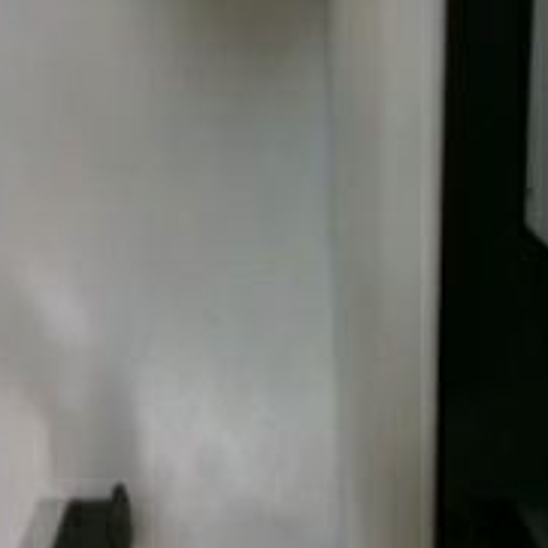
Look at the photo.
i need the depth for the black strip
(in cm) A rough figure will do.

8 centimetres

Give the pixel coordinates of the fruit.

Not visible

